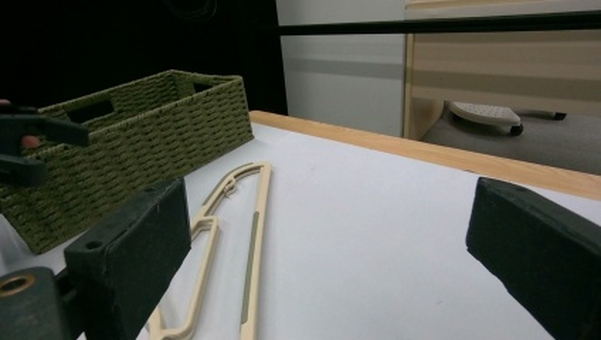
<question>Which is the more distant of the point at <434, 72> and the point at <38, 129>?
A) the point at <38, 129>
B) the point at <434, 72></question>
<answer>B</answer>
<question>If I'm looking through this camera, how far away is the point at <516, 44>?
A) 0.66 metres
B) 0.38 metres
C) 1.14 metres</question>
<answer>C</answer>
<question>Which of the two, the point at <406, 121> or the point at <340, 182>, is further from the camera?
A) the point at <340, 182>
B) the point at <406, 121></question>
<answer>B</answer>
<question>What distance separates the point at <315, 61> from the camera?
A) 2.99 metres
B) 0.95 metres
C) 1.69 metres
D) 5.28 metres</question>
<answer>C</answer>
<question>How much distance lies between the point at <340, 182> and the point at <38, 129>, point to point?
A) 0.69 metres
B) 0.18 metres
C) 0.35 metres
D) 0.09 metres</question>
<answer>C</answer>
